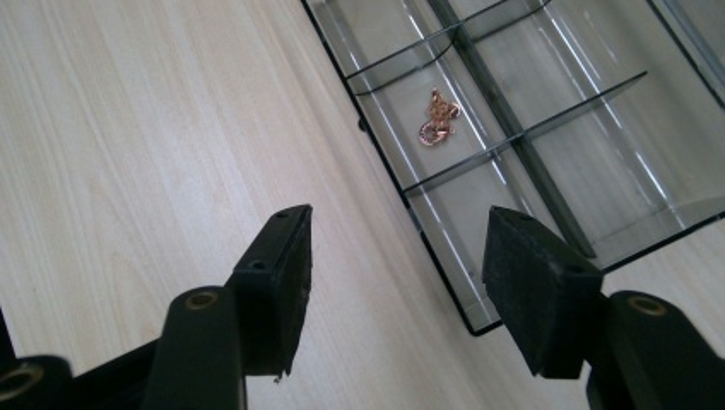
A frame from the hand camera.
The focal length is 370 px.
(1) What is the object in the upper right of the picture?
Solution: A transparent tray with compartments
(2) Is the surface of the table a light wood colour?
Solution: Yes, the table has a pale wood-grain surface.
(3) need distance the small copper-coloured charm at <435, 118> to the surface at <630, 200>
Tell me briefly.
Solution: Around 10.2 centimeters, point to point.
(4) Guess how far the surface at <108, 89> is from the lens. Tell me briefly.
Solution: Roughly 20.9 centimeters from the viewpoint.
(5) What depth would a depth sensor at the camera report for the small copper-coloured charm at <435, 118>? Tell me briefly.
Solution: 19.0 centimeters or so.
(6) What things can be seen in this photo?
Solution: A clear divided tray, a small copper-coloured trinket, a light wooden tabletop and black gripper fingers.
